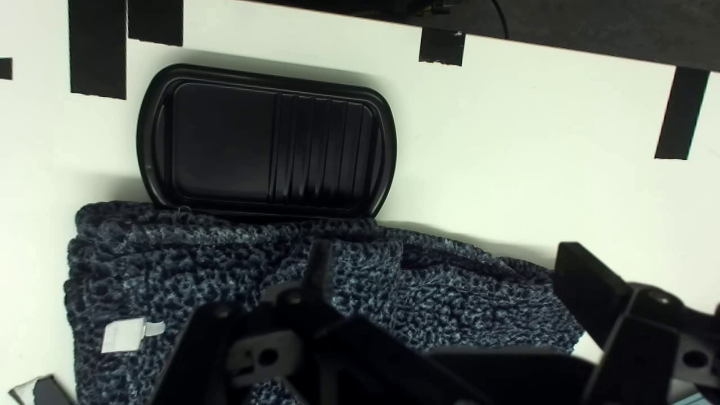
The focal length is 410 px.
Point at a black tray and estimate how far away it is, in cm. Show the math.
Location: (225, 145)
Opposite edges: (136, 131), (395, 164)
Apparent span = √((395 − 136)² + (164 − 131)²) = 261 px
True span ≈ 26.5 cm
Distance = focal length × true span / apparent span = 410 × 26.5 / 261 = 41.6 cm
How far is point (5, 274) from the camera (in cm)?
44.2
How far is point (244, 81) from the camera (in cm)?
42.0
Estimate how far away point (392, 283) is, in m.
0.425
